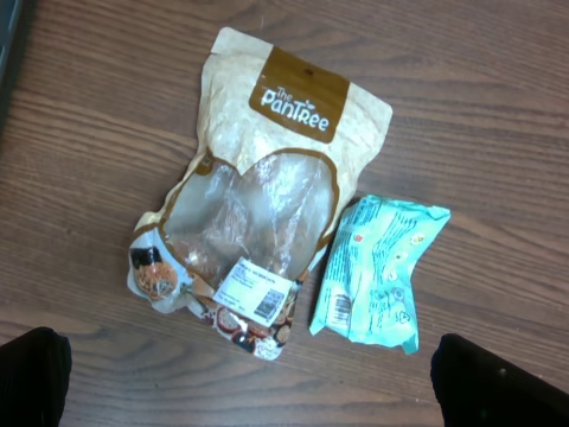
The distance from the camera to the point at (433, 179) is 13 inches.
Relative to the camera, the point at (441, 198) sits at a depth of 13 inches.
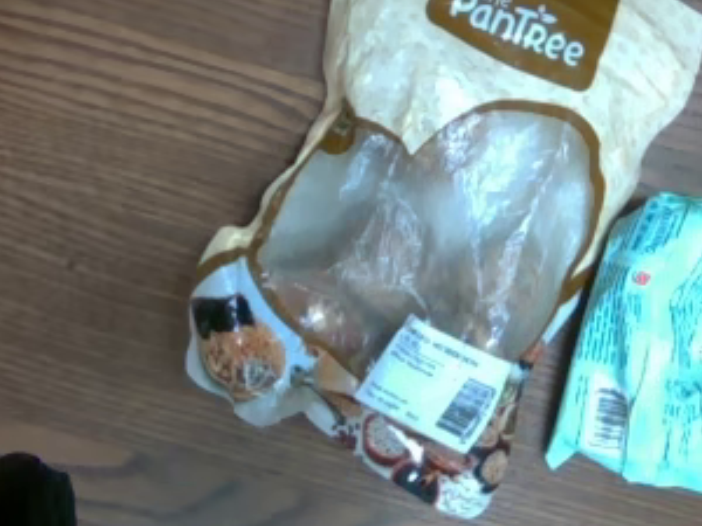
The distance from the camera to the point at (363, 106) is 11 inches.
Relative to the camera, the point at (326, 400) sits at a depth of 11 inches.
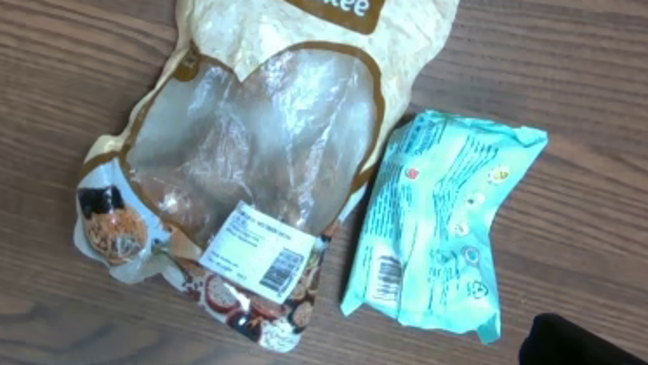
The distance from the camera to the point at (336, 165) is 12 inches.
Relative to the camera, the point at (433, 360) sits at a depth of 13 inches.
